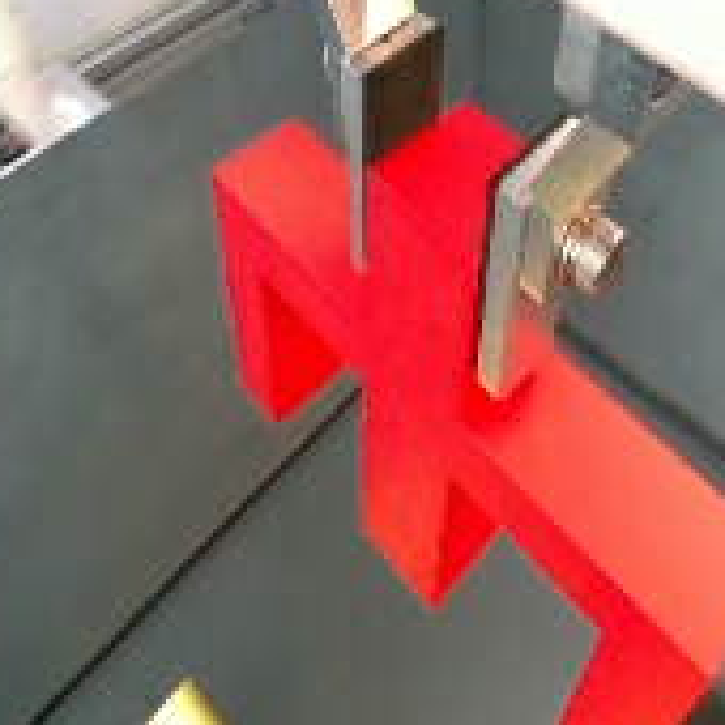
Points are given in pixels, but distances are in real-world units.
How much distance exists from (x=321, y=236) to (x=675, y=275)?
0.389m

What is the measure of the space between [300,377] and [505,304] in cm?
12.6

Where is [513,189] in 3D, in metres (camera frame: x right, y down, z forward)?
(0.026, -0.022, 0.115)

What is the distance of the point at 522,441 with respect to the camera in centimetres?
15.0

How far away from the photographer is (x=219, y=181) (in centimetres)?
19.9

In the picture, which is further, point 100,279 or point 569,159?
point 100,279

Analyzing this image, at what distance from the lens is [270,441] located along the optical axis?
477 mm

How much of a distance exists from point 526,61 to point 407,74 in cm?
45.6

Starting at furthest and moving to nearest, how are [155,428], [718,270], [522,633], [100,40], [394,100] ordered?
[100,40], [718,270], [155,428], [522,633], [394,100]

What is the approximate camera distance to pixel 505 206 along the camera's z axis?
117 mm

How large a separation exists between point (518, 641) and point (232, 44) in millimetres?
354

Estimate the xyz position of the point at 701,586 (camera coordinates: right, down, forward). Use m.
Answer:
(0.070, 0.034, 0.131)

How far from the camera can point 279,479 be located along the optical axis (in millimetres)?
482

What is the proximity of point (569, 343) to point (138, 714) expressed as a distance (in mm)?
372

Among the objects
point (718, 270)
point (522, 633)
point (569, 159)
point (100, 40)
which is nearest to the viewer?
point (569, 159)

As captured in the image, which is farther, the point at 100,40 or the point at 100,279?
the point at 100,40

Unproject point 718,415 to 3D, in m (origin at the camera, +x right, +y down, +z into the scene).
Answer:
(0.257, 0.029, 0.463)

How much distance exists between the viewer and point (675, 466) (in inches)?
5.72

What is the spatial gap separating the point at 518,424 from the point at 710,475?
0.375 metres

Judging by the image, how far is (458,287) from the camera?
0.134 metres

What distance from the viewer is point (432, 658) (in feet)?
1.319

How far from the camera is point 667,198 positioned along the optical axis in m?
0.493

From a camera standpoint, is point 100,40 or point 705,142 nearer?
point 705,142
